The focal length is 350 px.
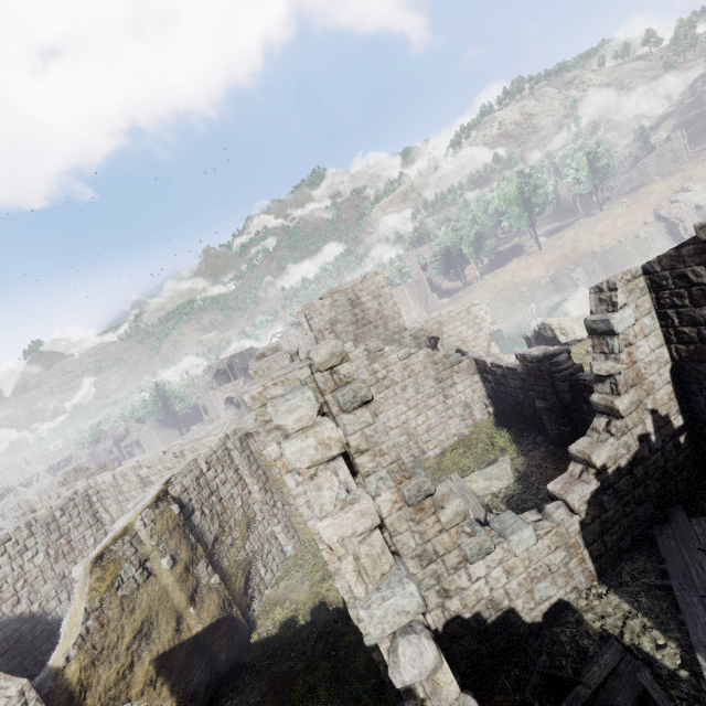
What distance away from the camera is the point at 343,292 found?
21328 mm

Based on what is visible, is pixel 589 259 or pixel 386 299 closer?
pixel 386 299

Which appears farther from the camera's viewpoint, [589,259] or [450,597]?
[589,259]

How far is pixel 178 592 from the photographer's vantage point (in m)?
10.8

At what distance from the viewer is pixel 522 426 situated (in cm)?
1603

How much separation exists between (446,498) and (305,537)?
1090 cm

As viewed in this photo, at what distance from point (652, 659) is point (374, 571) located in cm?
681

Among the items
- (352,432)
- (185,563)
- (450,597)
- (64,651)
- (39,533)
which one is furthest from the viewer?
(39,533)

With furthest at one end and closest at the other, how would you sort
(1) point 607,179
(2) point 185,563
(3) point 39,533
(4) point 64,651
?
(1) point 607,179 → (3) point 39,533 → (2) point 185,563 → (4) point 64,651

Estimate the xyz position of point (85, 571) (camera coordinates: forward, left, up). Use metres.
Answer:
(9.12, 6.92, -5.66)

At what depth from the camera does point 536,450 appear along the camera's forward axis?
1421 cm

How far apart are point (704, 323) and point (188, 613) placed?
16.0 m

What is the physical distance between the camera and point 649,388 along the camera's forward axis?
8922mm

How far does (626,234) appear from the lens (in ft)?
153

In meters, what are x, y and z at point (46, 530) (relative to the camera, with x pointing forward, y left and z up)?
(16.41, 14.23, -8.23)

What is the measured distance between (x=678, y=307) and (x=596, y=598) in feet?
23.4

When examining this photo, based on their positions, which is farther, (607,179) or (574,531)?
(607,179)

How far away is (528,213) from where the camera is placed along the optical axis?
51.7m

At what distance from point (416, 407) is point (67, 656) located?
14.1 m

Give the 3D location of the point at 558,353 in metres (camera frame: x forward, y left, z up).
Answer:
(13.13, -7.65, -0.02)

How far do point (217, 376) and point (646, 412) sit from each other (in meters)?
76.5

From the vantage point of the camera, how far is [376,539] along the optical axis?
465 centimetres

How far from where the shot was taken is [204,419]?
7950cm
